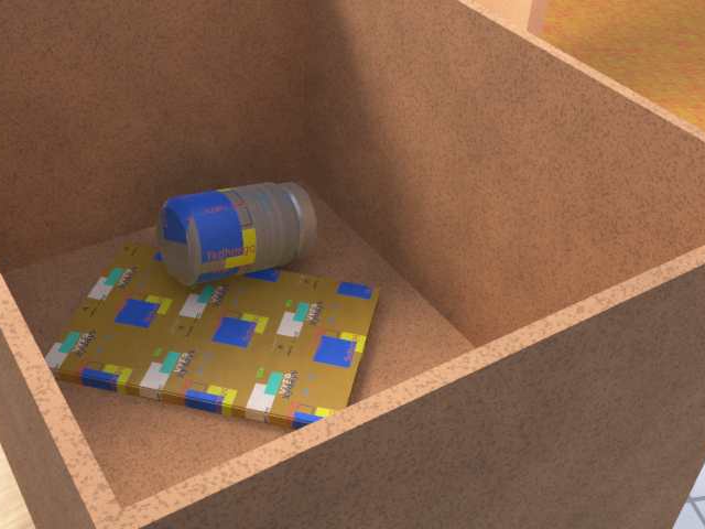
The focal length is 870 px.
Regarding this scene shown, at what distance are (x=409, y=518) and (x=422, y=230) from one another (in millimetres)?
319

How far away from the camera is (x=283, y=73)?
0.66m

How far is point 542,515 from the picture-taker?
1.197ft

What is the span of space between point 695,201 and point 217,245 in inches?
11.80

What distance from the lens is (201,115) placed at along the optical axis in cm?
63.5

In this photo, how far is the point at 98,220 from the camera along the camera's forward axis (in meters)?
0.64

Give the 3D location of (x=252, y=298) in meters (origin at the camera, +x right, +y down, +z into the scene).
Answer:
(-0.069, 0.023, 0.597)

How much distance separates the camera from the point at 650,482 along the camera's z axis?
0.42m

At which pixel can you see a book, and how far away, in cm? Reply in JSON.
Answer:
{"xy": [219, 339], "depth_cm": 56.4}

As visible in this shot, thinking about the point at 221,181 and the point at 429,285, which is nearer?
the point at 429,285

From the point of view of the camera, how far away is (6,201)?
58.6 cm

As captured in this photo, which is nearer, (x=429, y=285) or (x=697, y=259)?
(x=697, y=259)

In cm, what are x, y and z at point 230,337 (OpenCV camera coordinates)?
(-7.9, 4.8, 56.6)

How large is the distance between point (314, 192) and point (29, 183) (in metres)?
0.23

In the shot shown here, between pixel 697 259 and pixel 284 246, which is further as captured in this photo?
pixel 284 246

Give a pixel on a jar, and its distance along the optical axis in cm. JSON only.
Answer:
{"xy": [235, 230], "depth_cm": 57.6}

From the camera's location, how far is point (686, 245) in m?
0.41

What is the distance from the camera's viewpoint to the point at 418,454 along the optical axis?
0.902 feet

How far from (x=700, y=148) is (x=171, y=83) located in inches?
14.37
